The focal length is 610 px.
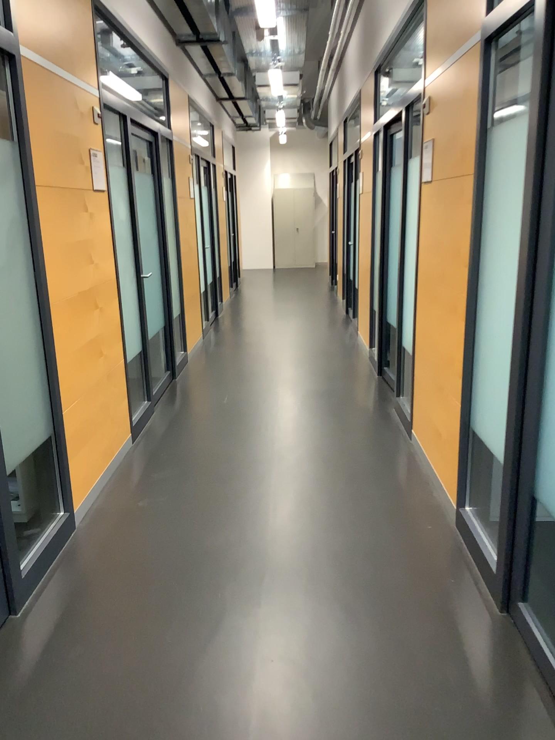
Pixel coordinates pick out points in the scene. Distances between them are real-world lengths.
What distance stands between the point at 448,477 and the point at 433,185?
1494 mm

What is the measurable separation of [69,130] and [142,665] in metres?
2.31

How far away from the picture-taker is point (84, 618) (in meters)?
2.27

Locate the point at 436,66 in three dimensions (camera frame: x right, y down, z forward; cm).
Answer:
(81, -150, 311)

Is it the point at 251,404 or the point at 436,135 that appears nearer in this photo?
the point at 436,135

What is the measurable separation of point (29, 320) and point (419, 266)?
2129 mm

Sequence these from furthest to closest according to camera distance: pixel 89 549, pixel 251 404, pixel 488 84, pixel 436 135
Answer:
pixel 251 404 → pixel 436 135 → pixel 89 549 → pixel 488 84

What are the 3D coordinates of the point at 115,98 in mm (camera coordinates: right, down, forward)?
(-949, -1556, 3615)

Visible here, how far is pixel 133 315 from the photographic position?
410cm

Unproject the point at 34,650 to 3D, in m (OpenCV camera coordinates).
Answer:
(-0.83, 0.99, 2.10)

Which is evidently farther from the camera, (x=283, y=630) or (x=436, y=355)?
(x=436, y=355)

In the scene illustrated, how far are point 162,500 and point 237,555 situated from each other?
686 mm

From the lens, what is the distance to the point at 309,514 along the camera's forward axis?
9.83ft

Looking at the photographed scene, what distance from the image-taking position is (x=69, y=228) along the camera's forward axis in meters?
2.89

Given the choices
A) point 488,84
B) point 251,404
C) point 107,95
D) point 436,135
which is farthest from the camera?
point 251,404

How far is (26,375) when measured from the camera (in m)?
2.47

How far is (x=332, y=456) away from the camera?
3680 mm

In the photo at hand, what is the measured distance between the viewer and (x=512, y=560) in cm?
214

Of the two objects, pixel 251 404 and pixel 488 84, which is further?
pixel 251 404

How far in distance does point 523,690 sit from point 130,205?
3.42 meters

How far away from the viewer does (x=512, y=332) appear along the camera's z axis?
1977mm

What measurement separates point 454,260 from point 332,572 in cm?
149

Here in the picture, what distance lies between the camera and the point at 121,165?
149 inches
